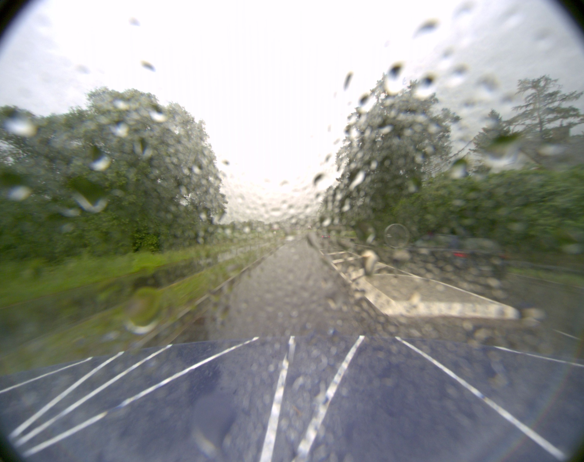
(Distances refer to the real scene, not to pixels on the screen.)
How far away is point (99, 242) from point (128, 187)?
210 inches

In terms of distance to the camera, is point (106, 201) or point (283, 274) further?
point (106, 201)

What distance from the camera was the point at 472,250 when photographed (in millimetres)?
6079

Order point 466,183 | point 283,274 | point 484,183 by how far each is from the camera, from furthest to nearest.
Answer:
1. point 466,183
2. point 484,183
3. point 283,274

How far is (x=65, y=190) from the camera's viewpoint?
22.6 m

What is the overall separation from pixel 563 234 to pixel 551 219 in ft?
4.20

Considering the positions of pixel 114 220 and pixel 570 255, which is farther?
pixel 114 220

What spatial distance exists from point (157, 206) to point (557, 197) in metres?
29.3

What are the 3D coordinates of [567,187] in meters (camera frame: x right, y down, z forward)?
(11.38, -1.89, 8.50)

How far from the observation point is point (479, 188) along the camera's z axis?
34.6 ft

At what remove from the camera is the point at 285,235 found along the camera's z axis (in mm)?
49882

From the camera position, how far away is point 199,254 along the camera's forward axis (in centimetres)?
1314

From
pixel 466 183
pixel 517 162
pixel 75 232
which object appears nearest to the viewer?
pixel 466 183

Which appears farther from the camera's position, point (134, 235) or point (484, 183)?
point (134, 235)

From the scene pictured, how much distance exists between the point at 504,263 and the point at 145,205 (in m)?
26.2

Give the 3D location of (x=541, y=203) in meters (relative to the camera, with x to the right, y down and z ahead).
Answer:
(10.69, -1.27, 8.81)

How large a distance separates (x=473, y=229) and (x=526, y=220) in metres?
2.76

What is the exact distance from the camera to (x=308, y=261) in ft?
36.5

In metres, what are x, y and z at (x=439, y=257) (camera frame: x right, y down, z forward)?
(4.88, 0.80, 6.83)

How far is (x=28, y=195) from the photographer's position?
20.2 metres

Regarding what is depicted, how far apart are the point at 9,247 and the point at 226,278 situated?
83.1ft

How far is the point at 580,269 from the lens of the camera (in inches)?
303

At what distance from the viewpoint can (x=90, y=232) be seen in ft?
61.1
